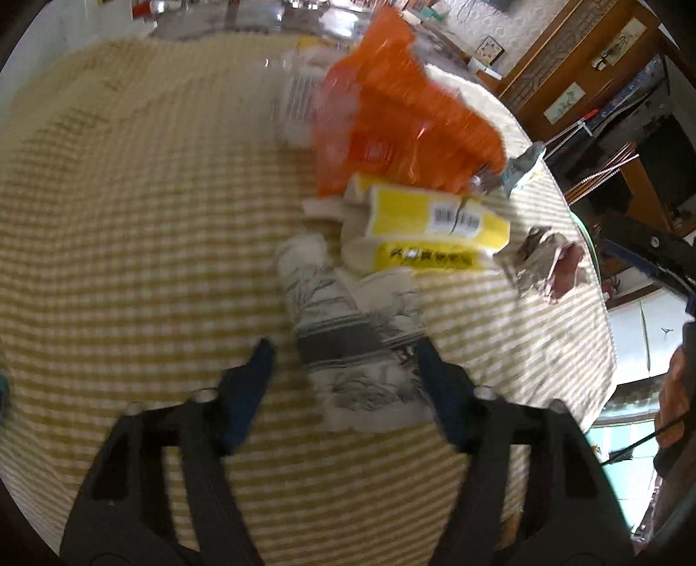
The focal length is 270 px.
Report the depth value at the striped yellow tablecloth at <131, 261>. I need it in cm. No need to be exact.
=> It's about 11 centimeters away.
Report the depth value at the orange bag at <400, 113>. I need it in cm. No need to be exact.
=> It's about 10 centimeters away.
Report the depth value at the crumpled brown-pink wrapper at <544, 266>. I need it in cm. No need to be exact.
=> It's about 16 centimeters away.
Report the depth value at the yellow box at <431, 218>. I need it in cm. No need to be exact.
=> It's about 12 centimeters away.
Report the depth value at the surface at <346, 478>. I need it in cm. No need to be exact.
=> It's about 11 centimeters away.
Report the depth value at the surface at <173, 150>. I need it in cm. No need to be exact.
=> It's about 14 centimeters away.
